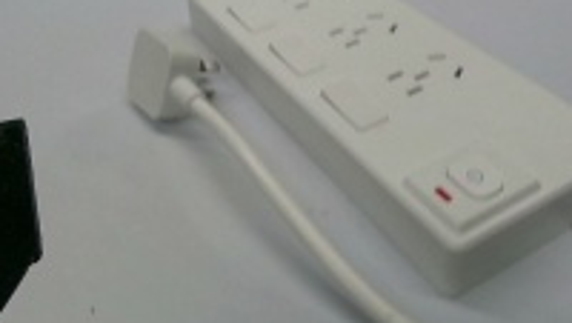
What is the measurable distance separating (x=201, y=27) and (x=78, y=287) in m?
0.16

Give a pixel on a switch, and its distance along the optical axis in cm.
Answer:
[470, 181], 21.3 cm

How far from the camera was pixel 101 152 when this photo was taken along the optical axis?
276mm

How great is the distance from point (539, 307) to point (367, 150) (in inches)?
3.01

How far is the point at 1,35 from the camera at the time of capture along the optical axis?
0.36 meters

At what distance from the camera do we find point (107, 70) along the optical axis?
0.32 meters

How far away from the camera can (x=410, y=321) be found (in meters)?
0.20

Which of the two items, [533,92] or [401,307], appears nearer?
[401,307]

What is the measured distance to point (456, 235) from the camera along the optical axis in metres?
0.20

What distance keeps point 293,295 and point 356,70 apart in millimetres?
104

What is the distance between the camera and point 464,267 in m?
0.20

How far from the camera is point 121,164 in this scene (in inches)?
10.60

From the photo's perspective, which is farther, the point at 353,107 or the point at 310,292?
the point at 353,107

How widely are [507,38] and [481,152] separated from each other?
0.402ft

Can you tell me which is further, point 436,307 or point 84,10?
point 84,10

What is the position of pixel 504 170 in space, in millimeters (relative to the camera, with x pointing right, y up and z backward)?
(75, -3, -217)

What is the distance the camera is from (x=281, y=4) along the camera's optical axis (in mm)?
314

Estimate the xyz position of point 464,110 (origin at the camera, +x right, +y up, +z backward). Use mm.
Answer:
(70, 21, -244)
